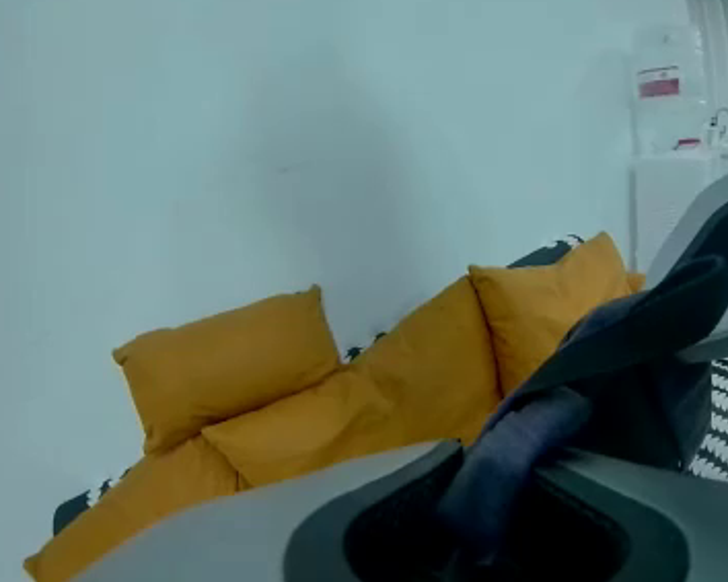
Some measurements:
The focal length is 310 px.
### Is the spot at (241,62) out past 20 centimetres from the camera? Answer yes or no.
yes

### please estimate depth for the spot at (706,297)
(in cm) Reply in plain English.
In this image, the depth of the spot at (706,297) is roughly 4.6 centimetres.

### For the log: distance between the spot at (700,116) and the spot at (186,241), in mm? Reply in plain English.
The spot at (186,241) lies at a distance from the spot at (700,116) of about 1549 millimetres.

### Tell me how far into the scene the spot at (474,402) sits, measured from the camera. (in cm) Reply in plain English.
From the viewpoint of this photo, the spot at (474,402) is 52.9 centimetres away.

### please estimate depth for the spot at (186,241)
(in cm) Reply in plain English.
The spot at (186,241) appears at a camera distance of 52.5 centimetres.

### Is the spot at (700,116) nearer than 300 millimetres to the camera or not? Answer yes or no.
no

